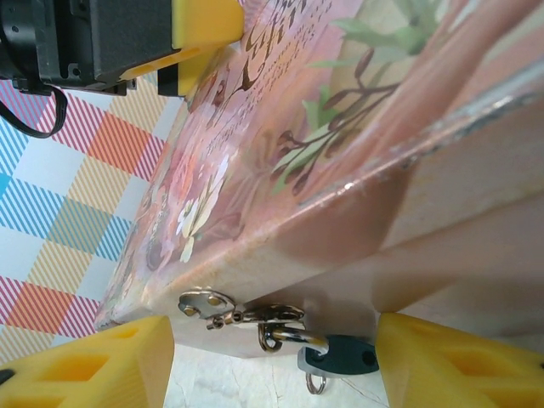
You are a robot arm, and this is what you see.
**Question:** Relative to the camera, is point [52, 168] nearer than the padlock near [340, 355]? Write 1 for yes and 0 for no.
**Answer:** 0

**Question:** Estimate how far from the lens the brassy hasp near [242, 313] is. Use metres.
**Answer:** The depth is 0.096 m.

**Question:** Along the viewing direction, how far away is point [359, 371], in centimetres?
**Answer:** Point [359, 371] sits about 11.2 cm away.

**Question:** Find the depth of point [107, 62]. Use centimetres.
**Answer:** Close to 13.7 cm.

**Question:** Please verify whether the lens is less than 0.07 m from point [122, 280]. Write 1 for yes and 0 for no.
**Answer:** 0

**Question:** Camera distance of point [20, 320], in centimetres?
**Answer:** 62.0 cm.

